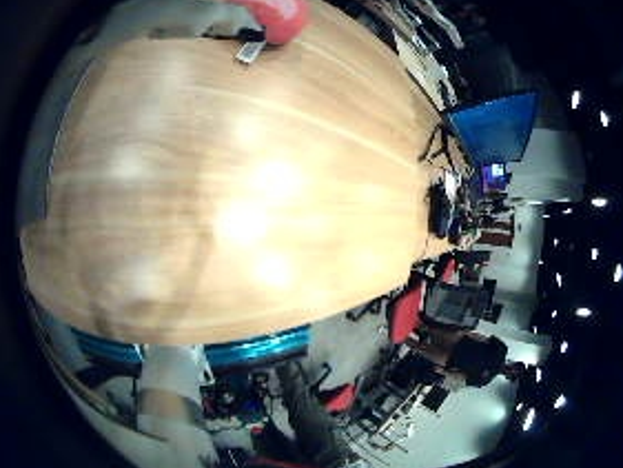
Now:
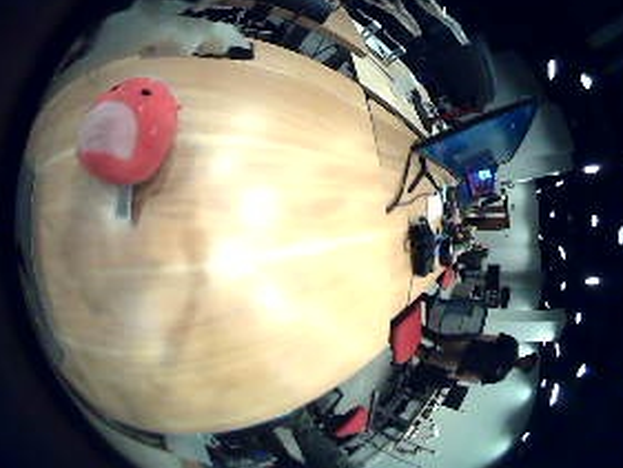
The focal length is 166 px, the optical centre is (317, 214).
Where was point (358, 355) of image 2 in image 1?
[387, 273]
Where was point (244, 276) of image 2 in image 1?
[325, 136]
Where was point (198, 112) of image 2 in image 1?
[304, 31]
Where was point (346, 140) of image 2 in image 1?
[393, 89]
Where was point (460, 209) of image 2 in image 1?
[471, 201]
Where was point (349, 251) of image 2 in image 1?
[392, 163]
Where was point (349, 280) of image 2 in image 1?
[390, 186]
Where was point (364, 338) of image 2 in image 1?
[395, 255]
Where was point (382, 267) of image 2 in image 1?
[412, 194]
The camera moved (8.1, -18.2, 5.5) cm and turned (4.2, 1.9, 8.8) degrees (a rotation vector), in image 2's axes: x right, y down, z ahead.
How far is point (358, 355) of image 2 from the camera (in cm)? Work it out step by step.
Same point in image 1: (387, 273)
Lens distortion: too large to triangulate
Depth ≈ 29.6 cm
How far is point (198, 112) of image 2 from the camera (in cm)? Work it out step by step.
Same point in image 1: (304, 31)
Lens distortion: too large to triangulate
Depth ≈ 17.3 cm
